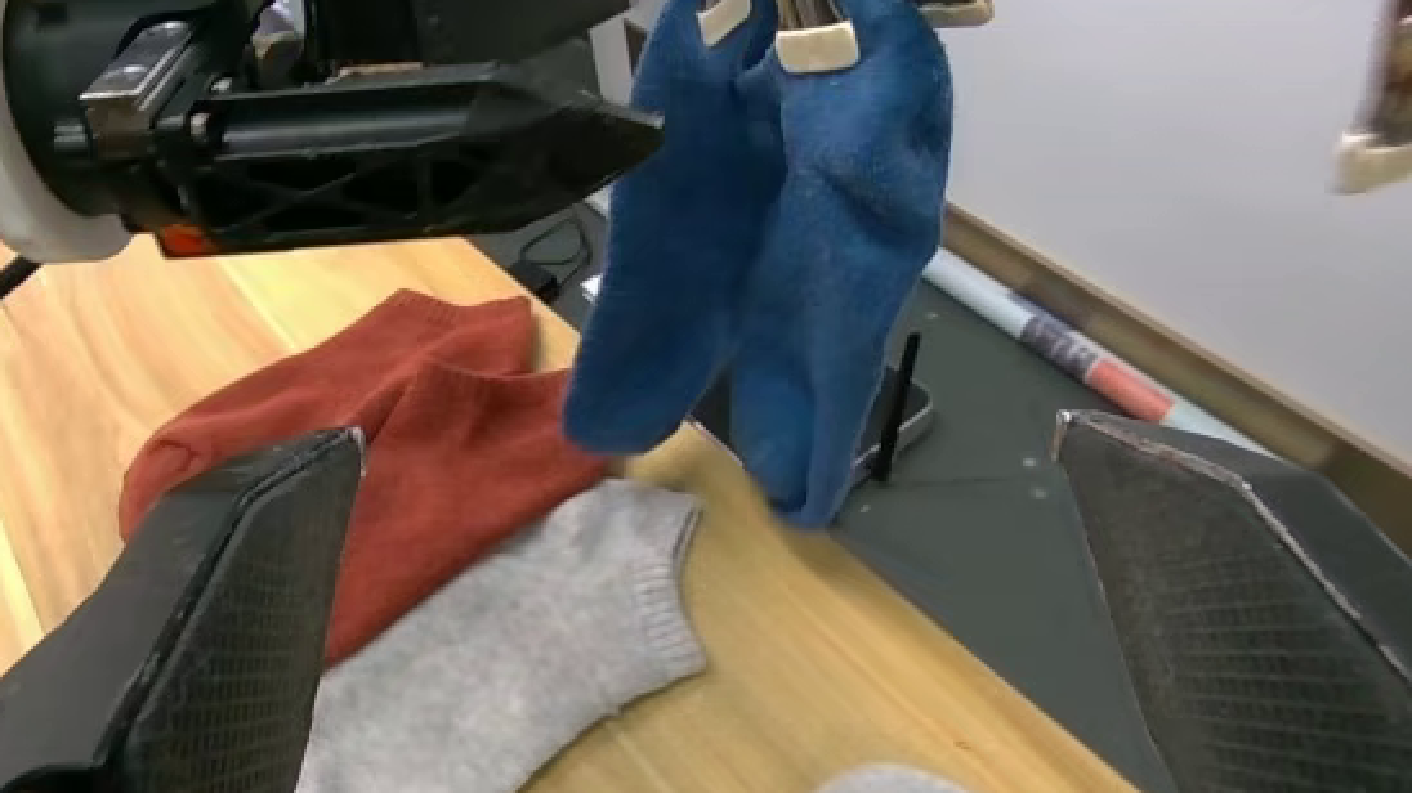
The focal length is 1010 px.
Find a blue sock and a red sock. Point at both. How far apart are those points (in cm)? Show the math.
Blue sock: pixel (856, 225), depth: about 27.8 cm
Red sock: pixel (351, 379), depth: about 44.1 cm
Offset in the image plane: about 19.0 cm
Depth offset = 44.1 - 27.8 = 16.3 cm
Straight-line distance = sqrt(offset in the image plane^2 + depth offset^2) = sqrt(19.0^2 + 16.3^2) = 25.0 cm
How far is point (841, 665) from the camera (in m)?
0.331
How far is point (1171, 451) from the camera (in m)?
0.085
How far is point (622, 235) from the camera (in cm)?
30.5
